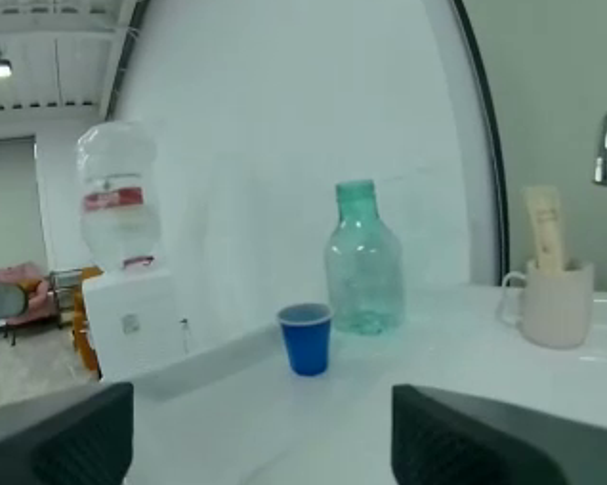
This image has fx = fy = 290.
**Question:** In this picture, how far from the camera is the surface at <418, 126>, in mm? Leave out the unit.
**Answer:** 482

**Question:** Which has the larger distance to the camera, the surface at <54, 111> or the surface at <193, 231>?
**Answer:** surface at <54, 111>

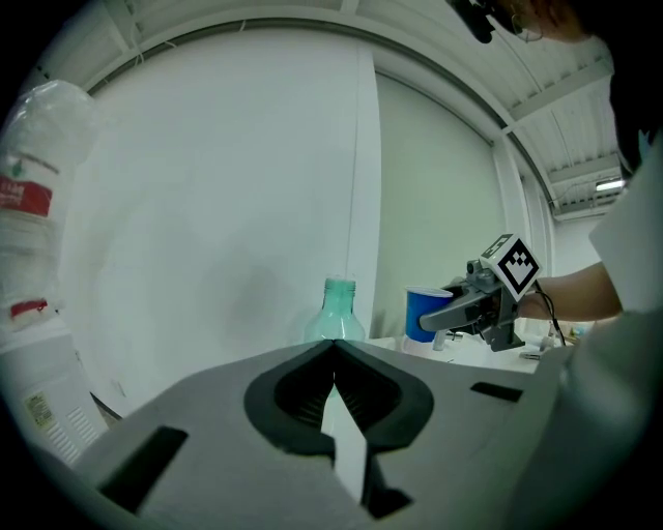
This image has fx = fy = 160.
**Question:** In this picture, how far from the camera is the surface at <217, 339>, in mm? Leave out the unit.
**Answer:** 357

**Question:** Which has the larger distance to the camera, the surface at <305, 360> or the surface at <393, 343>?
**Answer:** surface at <393, 343>

